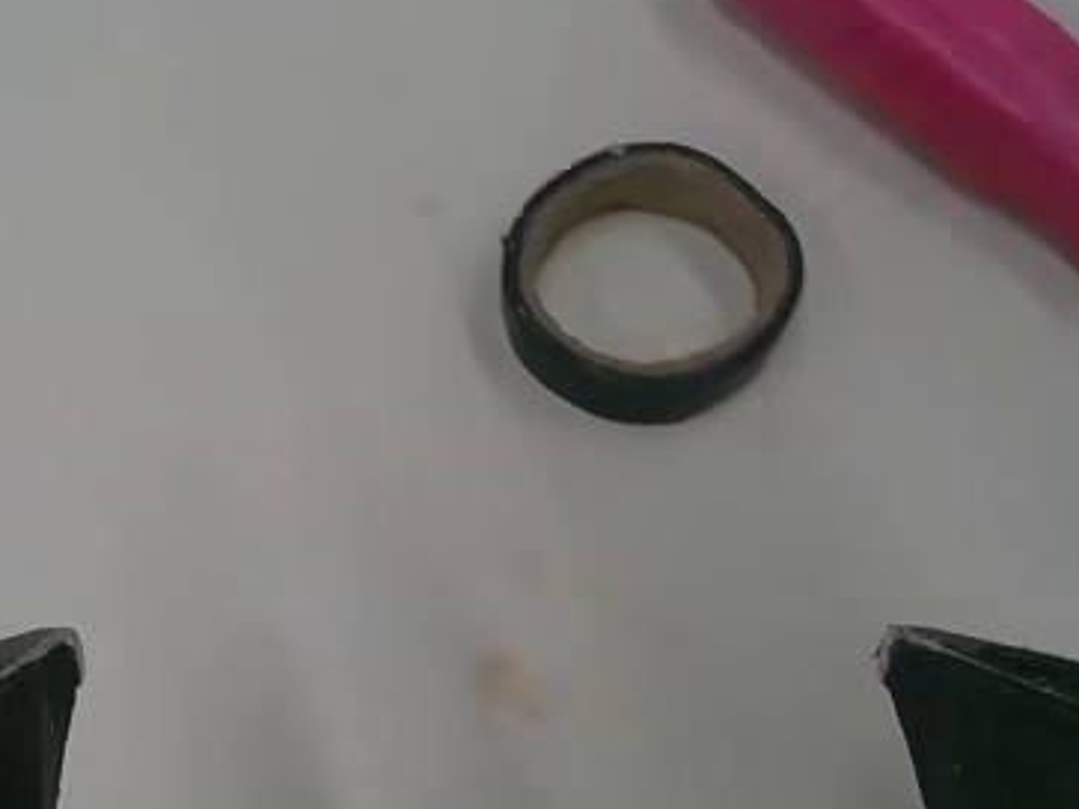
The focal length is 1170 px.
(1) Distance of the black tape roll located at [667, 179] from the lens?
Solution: It's 179 mm away.
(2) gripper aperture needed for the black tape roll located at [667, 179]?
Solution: It's about 43 mm across.
